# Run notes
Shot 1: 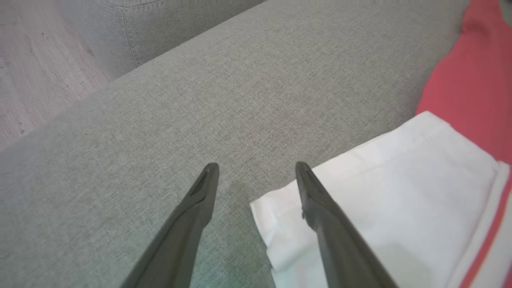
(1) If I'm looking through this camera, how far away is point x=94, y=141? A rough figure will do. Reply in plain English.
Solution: The camera is separated from point x=94, y=141 by 130 millimetres.
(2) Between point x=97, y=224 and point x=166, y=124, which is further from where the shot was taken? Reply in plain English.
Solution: Looking at point x=166, y=124 and point x=97, y=224, the one further back is point x=166, y=124.
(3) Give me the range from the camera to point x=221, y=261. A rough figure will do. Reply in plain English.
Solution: The z-distance from the camera to point x=221, y=261 is 101 millimetres.
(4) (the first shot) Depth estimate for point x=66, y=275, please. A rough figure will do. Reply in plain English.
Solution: From the lens, point x=66, y=275 is about 96 millimetres away.
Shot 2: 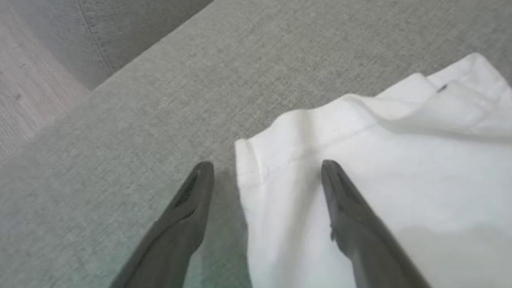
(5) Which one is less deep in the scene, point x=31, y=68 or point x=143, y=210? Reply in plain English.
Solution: Of point x=143, y=210 and point x=31, y=68, the one nearer the lens is point x=143, y=210.
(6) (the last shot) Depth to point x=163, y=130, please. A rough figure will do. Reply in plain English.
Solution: By my estimate, point x=163, y=130 is 119 millimetres from the camera.
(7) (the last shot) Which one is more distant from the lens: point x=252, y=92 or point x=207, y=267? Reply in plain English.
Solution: When point x=252, y=92 and point x=207, y=267 are compared by camera distance, the farther is point x=252, y=92.
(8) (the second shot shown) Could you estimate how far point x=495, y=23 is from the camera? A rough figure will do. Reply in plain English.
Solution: Point x=495, y=23 sits 115 millimetres from the camera.
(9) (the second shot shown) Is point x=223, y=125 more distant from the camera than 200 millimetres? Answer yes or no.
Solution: no
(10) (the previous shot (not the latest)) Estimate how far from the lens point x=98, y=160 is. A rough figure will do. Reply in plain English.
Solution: Along the camera's viewing axis, point x=98, y=160 is 123 millimetres out.
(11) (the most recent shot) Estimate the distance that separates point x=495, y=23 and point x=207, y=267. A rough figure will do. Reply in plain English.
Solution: The segment joining point x=495, y=23 and point x=207, y=267 has a length of 158 millimetres.
